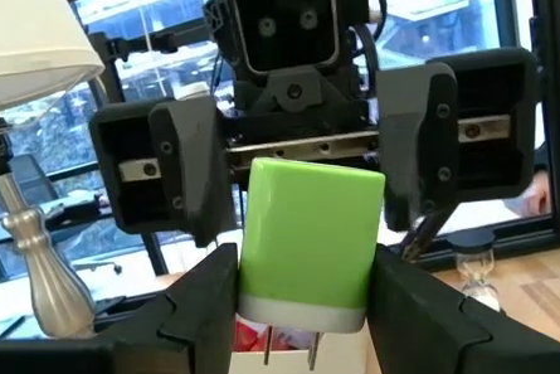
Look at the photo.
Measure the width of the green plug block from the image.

Roughly 1.2in

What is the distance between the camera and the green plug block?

Roughly 3.6in

